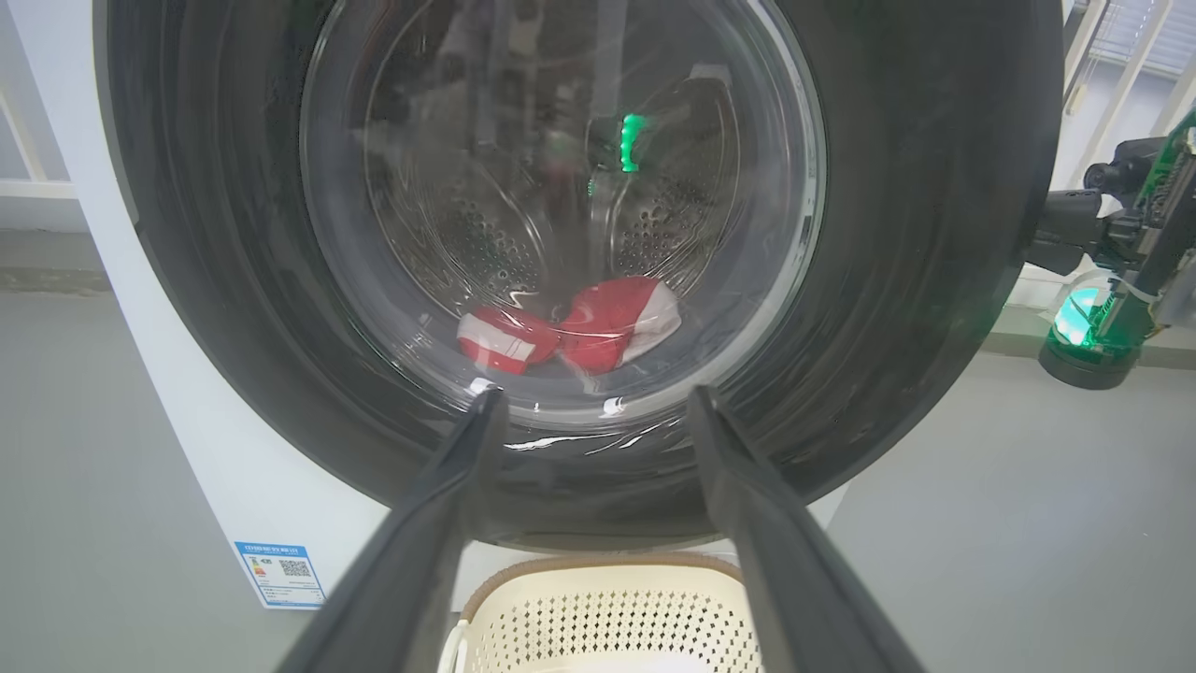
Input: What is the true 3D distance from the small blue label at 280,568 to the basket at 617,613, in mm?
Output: 355 mm
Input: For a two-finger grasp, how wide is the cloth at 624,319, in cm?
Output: 7.2 cm
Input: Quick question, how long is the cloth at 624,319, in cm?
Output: 10.9 cm
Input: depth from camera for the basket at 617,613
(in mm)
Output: 490 mm
